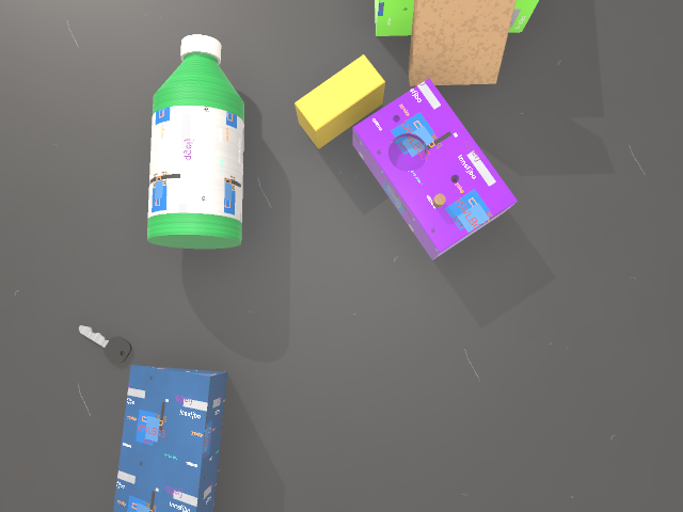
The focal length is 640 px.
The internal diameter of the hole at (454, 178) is 6 mm.
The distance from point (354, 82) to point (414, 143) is 63 mm.
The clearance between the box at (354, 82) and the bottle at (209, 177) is 39 mm.
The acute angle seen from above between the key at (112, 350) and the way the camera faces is 55 degrees.
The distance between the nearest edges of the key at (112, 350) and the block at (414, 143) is 231 mm.
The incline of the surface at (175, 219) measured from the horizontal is 10 degrees.
